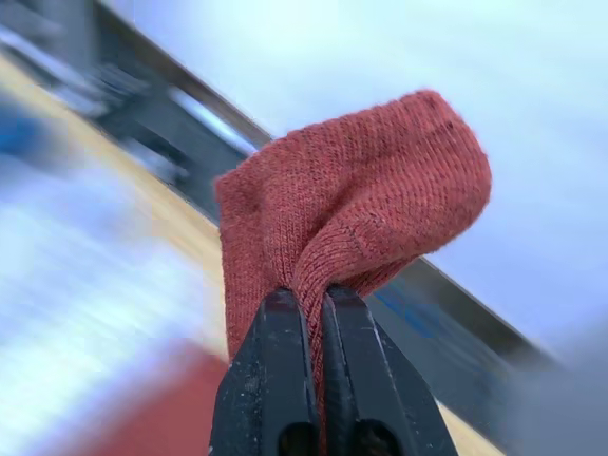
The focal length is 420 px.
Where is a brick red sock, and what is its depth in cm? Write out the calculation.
Position in the image: (358, 194)
Opposite edges: (228, 338), (436, 94)
Size in the image = √((436 - 228)² + (338 - 94)²) = 321 px
Actual size ≈ 8.3 cm
Distance = focal length · actual size / size in the image = 420 · 8.3 / 321 = 10.9 cm
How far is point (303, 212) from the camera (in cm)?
10.3
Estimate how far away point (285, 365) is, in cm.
6.6
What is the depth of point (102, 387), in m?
0.23
